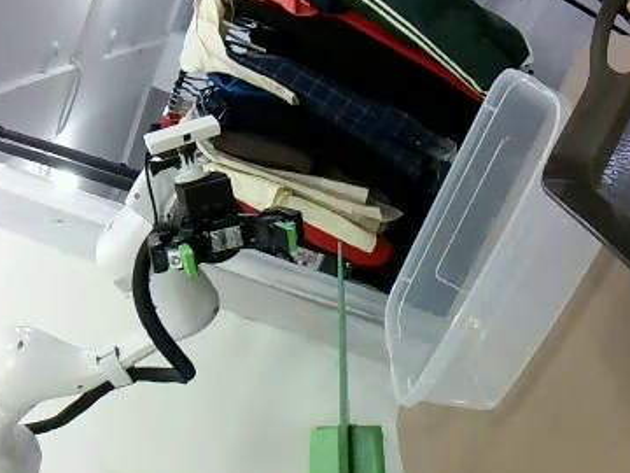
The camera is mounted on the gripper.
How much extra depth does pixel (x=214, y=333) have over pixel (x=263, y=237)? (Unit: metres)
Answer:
1.25 m.
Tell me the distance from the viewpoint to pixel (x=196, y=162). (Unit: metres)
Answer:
0.66 m.
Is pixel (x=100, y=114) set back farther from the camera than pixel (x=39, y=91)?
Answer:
Yes.
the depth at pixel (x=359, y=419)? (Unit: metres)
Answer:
1.97 m.
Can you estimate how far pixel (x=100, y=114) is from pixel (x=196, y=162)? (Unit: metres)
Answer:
4.71 m.
